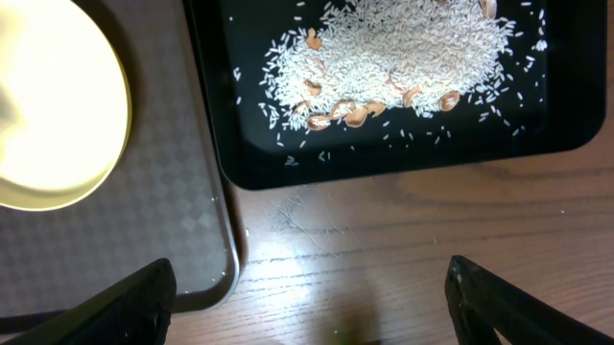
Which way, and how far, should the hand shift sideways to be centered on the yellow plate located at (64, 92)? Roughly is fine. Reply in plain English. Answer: The side offset from the fingertips to the yellow plate works out to 8 inches to the left.
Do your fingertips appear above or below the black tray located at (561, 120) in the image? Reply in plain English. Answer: In the image, the fingertips are below the black tray located at (561, 120).
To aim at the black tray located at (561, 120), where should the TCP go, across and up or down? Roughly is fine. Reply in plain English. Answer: To center the black tray located at (561, 120) on the tool axis, the gripper moves 8 inches to the right and 0 inches up.
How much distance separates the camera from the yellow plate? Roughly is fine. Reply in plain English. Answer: In this image, the depth of the yellow plate is roughly 11 inches.
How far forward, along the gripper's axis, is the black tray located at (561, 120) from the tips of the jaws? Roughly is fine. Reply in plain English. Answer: Counting only the direction the gripper points, the black tray located at (561, 120) is ahead of the jaw tips by 7 inches.
